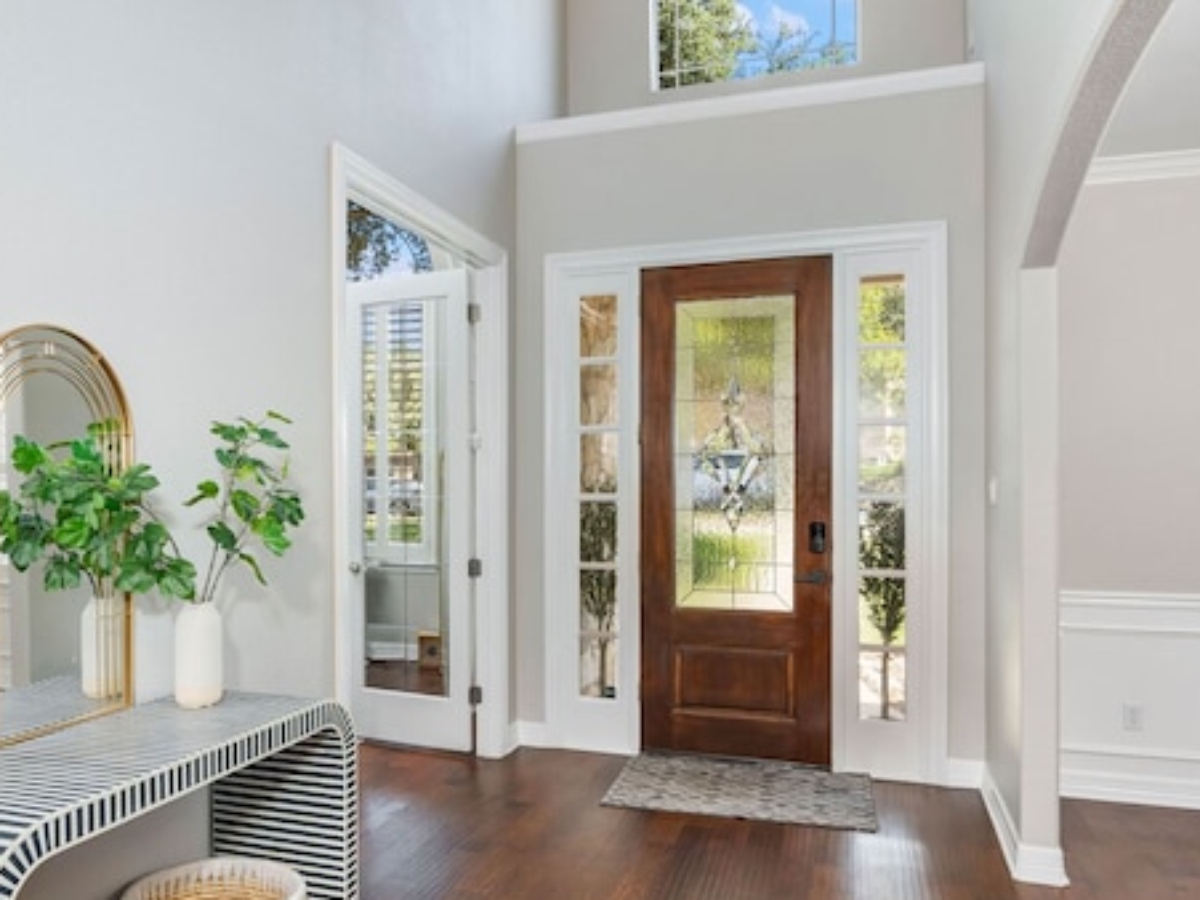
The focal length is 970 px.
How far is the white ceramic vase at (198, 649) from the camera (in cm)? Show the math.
Edges: (199, 602), (198, 708)
Real size ≈ 24.2 cm
Size in the image = √((199 − 198)² + (708 − 602)²) = 106 px
Distance from the camera = focal length × real size / size in the image = 970 × 24.2 / 106 = 221.5 cm
